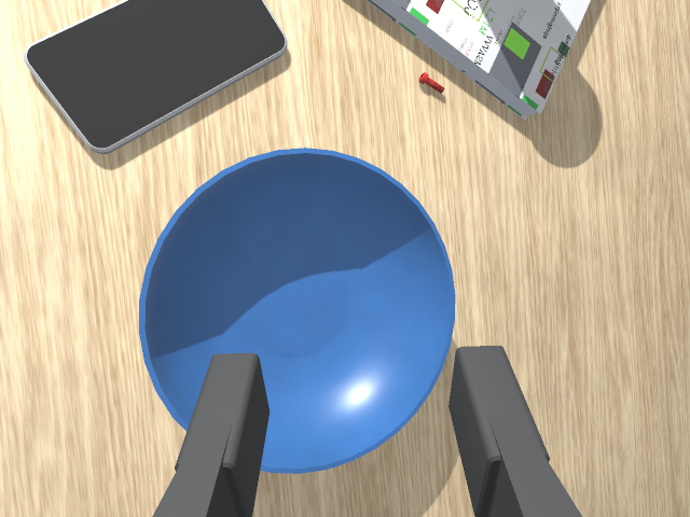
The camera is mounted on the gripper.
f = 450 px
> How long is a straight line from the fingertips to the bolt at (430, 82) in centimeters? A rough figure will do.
Approximately 29 centimetres.
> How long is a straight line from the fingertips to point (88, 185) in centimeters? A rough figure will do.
Approximately 24 centimetres.
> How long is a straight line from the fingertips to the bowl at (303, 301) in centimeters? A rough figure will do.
Approximately 21 centimetres.
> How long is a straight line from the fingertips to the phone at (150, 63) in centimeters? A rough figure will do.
Approximately 26 centimetres.
